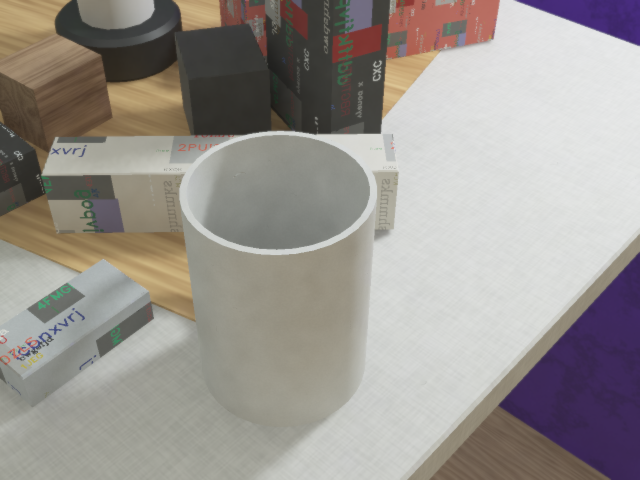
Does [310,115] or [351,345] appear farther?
[310,115]

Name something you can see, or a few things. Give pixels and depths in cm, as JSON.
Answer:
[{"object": "mug", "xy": [282, 300], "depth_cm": 33.9}, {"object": "box", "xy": [70, 330], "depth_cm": 41.1}]

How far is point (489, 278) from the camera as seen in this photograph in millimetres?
473

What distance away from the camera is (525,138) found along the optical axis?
0.575 m

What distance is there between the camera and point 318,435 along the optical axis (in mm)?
394

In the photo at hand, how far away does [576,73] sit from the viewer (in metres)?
0.639

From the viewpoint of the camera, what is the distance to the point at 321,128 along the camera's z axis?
0.529 meters

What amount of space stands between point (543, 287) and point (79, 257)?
0.865 feet

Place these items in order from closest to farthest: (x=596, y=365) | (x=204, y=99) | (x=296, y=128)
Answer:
1. (x=204, y=99)
2. (x=296, y=128)
3. (x=596, y=365)

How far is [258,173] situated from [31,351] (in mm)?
138

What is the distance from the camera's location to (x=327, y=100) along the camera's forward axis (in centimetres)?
50.8

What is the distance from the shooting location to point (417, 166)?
0.550 m

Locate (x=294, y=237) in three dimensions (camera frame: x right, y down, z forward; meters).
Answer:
(-0.013, -0.001, 0.423)

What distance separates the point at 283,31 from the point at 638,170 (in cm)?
24.8

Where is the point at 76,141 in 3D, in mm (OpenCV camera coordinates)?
(-142, -57, 488)

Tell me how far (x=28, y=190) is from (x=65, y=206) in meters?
0.045

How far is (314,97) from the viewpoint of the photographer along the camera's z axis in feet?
1.718

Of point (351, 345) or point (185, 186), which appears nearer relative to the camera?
point (185, 186)
